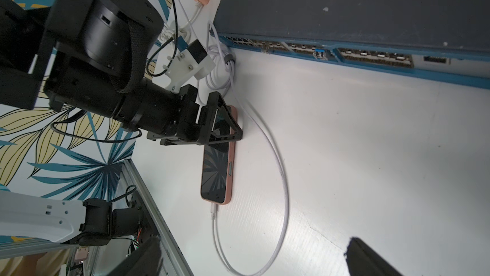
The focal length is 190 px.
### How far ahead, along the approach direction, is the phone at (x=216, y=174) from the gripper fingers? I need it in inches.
7.7in.

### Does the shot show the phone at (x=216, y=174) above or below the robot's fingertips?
Above.

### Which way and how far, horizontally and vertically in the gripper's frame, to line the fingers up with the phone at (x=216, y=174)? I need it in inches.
Left by 2.4in, down by 4.1in.

